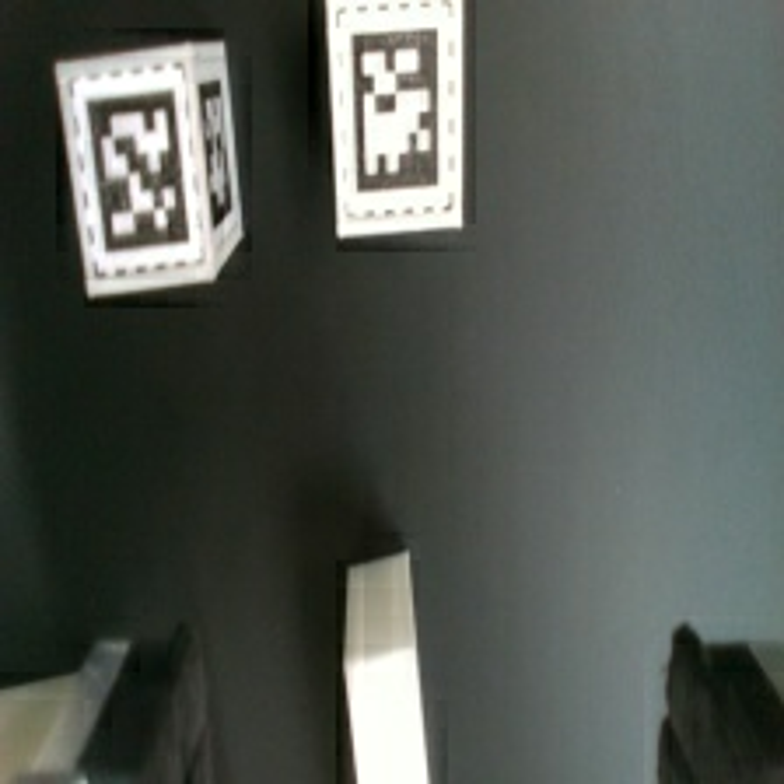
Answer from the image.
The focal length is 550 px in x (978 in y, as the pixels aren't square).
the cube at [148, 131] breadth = 0.040 meters
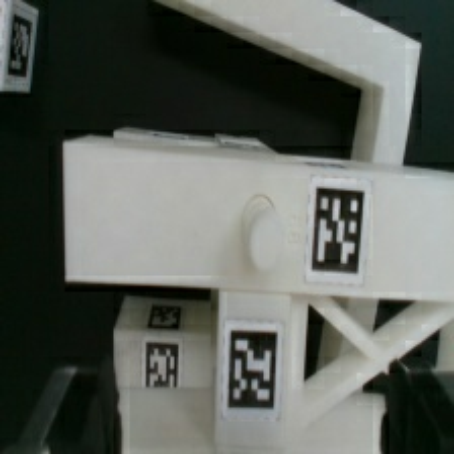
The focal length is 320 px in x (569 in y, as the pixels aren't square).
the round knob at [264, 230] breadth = 0.014 meters
